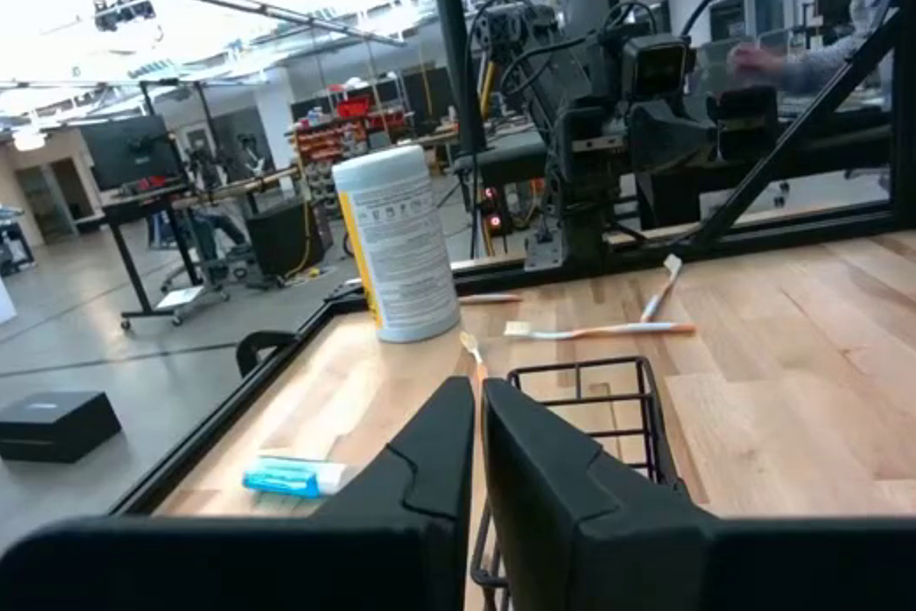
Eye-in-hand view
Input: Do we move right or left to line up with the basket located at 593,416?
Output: right
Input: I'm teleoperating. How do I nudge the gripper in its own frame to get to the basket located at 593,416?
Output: 11.5 cm right; 16.8 cm down; 26.6 cm forward
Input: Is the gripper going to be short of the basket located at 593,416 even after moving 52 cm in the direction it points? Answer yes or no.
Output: no
